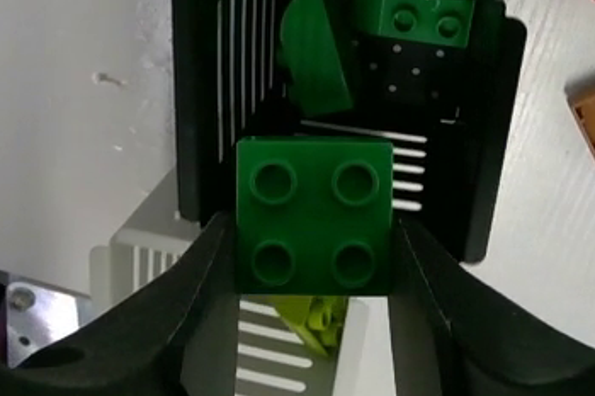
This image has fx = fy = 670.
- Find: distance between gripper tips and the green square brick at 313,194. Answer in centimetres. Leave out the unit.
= 1.6
